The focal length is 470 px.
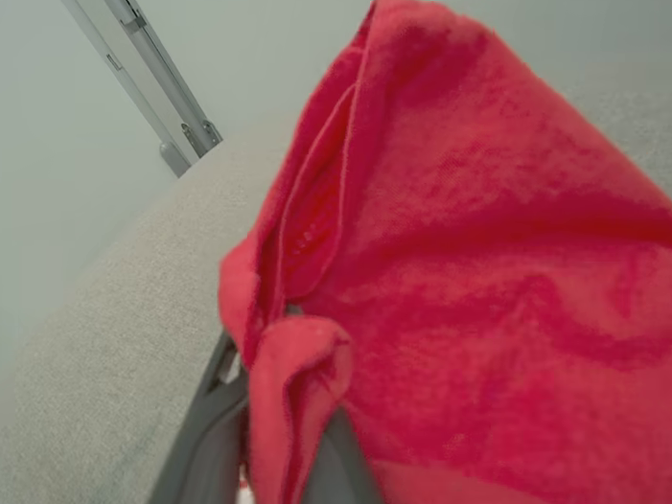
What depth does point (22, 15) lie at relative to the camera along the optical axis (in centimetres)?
83.2

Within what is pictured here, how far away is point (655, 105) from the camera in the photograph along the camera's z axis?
301mm

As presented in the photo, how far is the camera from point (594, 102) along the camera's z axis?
32.6cm

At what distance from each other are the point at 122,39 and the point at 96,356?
90.3 cm

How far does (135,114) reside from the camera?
3.397 ft

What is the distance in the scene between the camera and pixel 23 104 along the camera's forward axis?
854 millimetres

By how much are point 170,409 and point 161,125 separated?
96.8 centimetres

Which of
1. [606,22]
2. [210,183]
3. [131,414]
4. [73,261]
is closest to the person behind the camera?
[131,414]

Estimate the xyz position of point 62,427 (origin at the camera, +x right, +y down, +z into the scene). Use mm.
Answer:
(-185, 121, 288)

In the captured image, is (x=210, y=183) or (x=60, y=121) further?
(x=60, y=121)

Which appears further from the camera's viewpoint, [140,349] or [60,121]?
[60,121]

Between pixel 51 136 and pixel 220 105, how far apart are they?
1.246 ft

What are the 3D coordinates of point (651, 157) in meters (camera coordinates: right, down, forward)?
(0.154, -0.046, 0.264)

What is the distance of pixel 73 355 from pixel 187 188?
227 millimetres

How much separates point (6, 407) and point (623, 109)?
48.1 centimetres

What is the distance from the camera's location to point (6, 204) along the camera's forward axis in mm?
855

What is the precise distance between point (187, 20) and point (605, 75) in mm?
845

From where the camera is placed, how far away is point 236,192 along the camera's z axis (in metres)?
0.43

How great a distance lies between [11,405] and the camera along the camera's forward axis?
333 mm

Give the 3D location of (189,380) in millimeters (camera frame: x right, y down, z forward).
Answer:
(-85, 76, 264)

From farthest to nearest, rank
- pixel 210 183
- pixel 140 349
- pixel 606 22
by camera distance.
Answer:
pixel 606 22, pixel 210 183, pixel 140 349

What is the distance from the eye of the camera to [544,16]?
2.113ft

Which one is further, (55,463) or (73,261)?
(73,261)
